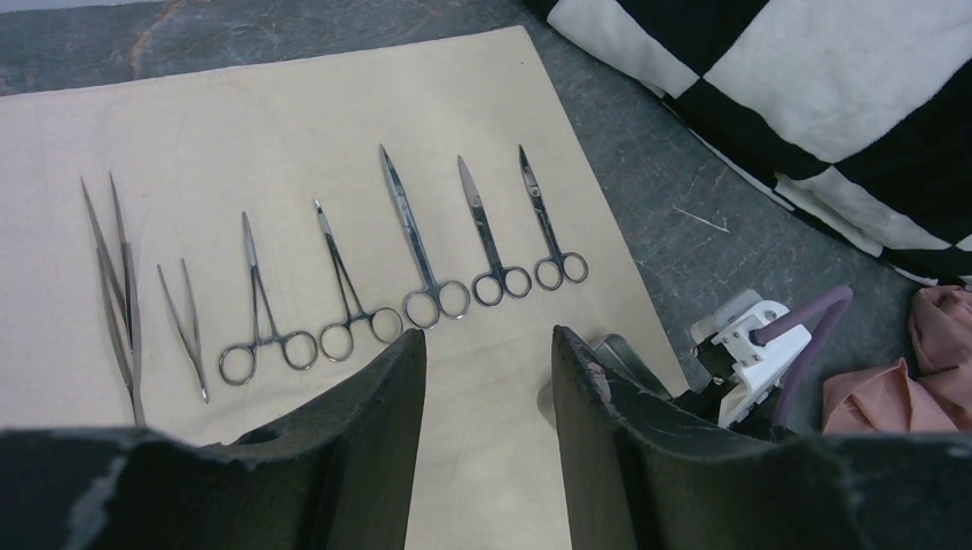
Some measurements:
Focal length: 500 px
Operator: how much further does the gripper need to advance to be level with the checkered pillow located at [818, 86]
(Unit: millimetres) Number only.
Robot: 289
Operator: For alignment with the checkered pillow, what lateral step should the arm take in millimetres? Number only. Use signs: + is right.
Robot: 268
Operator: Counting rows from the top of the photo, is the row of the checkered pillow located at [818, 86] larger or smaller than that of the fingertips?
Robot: smaller
